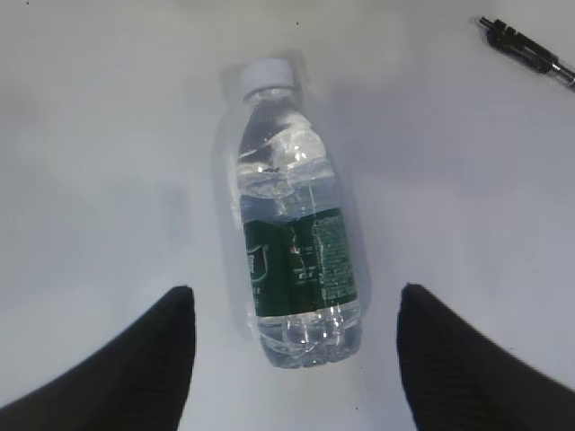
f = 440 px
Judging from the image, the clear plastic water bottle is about 17.6cm long.
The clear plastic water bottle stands 5.9cm high.
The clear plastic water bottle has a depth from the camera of 23.3cm.
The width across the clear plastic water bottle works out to 5.7cm.
